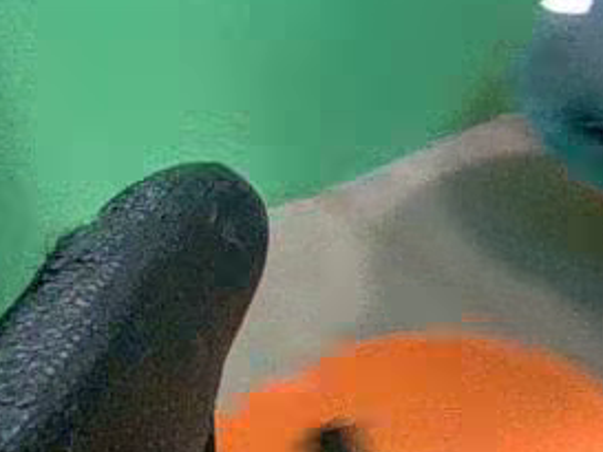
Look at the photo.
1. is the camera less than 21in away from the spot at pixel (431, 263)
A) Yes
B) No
A
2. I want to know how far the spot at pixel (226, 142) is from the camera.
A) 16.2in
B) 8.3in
A
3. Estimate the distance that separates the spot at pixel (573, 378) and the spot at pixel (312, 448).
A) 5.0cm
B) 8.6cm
B
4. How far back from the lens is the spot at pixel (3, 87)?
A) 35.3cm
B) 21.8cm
A
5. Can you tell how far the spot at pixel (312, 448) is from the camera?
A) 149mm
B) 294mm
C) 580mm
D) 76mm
B
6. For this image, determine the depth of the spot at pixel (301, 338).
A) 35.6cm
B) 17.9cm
A
